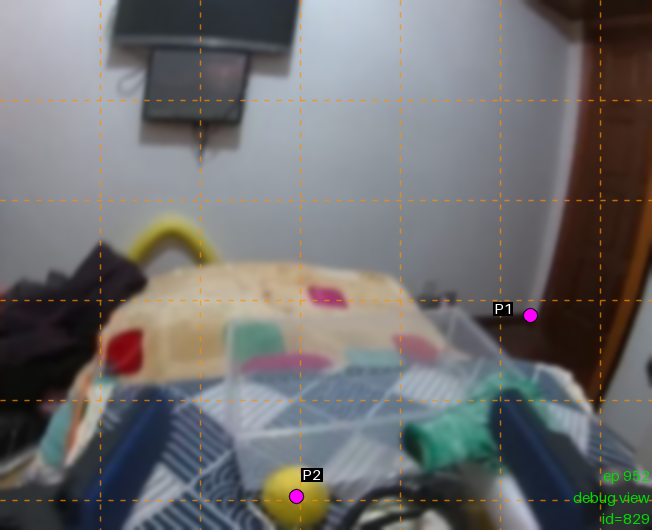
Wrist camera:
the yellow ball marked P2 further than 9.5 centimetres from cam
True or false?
true
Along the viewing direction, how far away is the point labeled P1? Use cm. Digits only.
233.2
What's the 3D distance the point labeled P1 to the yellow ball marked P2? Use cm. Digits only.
250.0
